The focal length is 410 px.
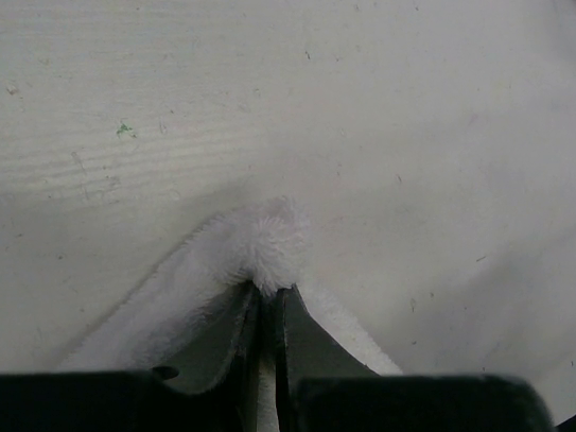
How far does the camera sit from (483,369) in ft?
0.802

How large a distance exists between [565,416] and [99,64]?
368mm

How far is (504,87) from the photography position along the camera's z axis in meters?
0.261

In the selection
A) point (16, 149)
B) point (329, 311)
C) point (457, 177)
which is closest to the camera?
point (16, 149)

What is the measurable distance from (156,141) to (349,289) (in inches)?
4.17

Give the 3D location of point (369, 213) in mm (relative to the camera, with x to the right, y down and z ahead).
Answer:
(39, -1, 199)

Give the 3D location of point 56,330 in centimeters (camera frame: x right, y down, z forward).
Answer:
(-7.2, 3.6, 12.9)

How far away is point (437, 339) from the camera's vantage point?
22.3 cm

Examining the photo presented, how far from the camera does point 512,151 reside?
265 millimetres

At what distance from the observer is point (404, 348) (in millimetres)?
209

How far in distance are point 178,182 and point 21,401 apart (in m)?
0.122

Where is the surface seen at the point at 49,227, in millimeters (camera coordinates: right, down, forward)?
(-74, 4, 129)

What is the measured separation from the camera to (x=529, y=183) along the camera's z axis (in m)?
0.274

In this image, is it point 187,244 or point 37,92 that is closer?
point 37,92

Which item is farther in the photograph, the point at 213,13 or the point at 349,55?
the point at 349,55

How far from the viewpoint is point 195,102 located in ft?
0.507

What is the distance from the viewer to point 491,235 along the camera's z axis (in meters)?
0.251

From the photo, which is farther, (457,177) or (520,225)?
(520,225)

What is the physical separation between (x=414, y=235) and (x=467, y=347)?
8.0cm

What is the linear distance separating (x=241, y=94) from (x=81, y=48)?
0.057 m

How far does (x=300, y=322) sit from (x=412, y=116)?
0.151m

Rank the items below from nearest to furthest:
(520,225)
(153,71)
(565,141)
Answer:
(153,71)
(520,225)
(565,141)

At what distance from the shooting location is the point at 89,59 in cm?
13.6
